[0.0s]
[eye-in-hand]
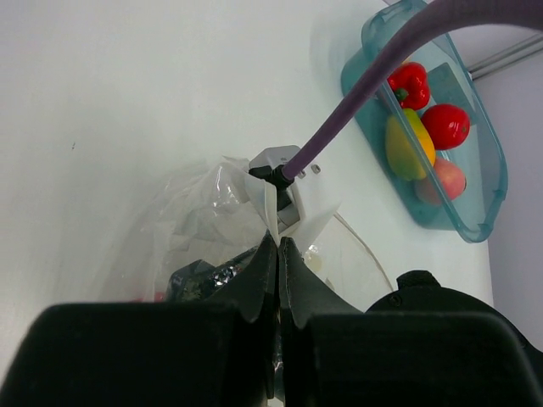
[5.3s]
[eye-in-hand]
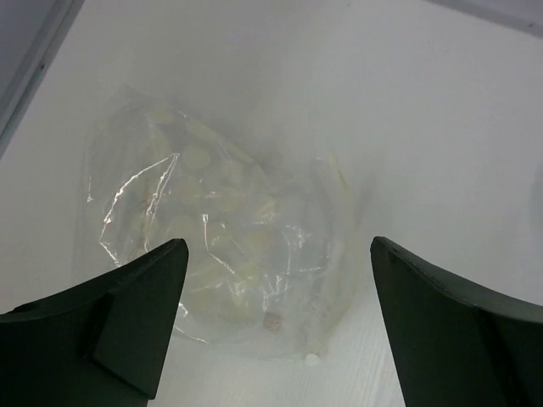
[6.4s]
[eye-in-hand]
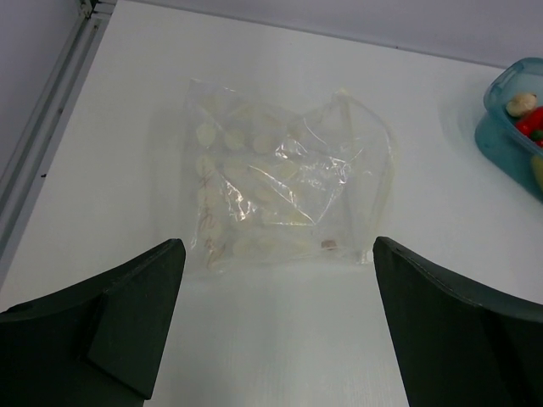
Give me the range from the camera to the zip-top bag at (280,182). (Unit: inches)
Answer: 18.8 inches
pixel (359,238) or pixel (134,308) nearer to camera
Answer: Pixel (134,308)
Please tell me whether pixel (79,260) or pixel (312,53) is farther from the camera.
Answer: Pixel (312,53)
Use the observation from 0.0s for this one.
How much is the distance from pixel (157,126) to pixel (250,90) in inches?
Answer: 4.9 inches
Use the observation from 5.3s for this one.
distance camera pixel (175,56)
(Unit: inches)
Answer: 16.5 inches
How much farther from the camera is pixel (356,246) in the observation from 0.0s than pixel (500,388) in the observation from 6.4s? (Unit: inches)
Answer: 15.2 inches
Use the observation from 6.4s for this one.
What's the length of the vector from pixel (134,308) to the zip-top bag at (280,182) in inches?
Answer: 15.2 inches
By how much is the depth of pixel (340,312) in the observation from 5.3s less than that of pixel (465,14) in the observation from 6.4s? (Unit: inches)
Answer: 10.7 inches
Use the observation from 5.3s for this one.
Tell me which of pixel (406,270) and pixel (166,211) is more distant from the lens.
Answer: Pixel (166,211)
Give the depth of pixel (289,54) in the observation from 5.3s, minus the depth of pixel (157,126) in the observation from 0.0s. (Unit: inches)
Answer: 4.1 inches
